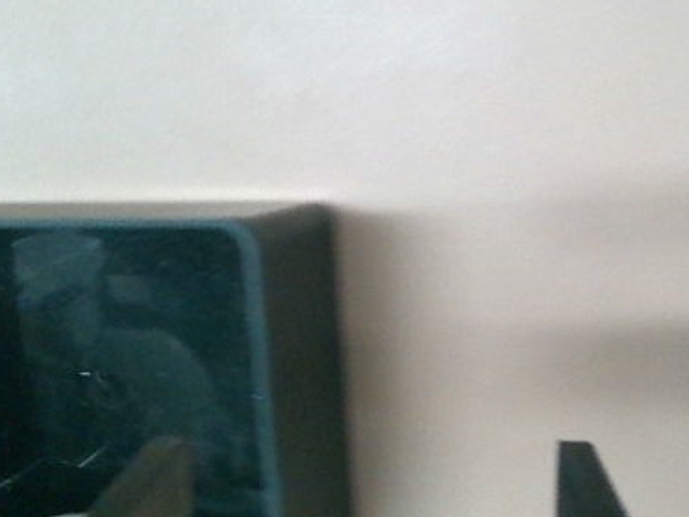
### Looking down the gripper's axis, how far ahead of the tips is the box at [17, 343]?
257mm

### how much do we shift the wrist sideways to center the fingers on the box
left 230mm

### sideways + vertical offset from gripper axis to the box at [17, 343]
left 230mm, down 52mm

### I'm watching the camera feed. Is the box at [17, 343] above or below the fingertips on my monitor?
above

